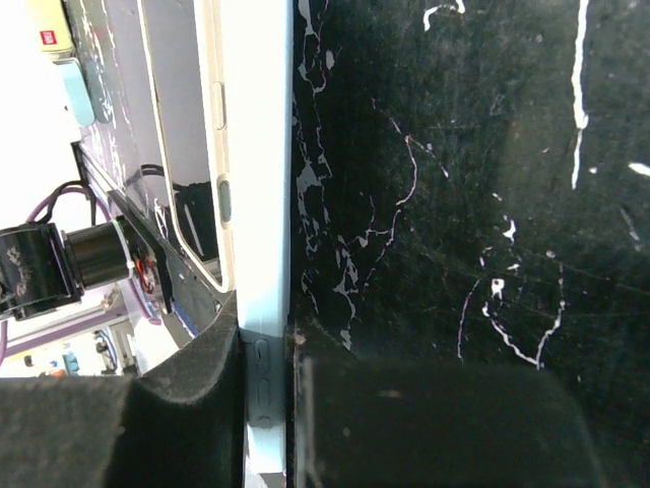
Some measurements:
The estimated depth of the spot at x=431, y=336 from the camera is 119 mm.
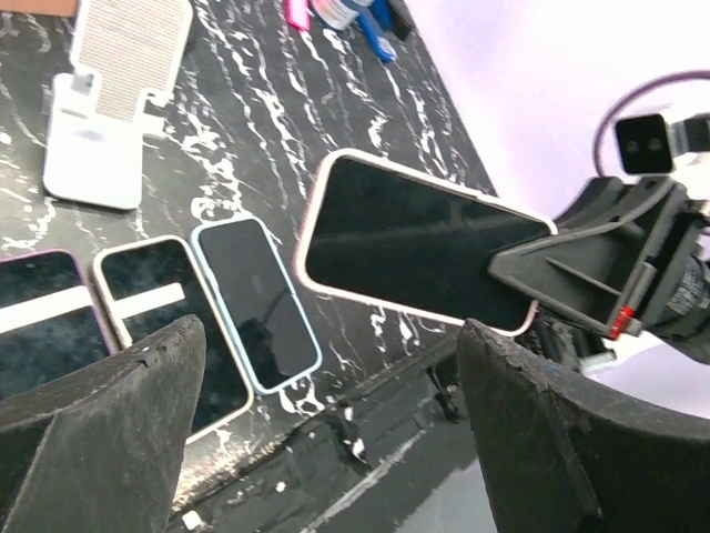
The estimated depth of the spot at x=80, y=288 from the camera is 320 mm.
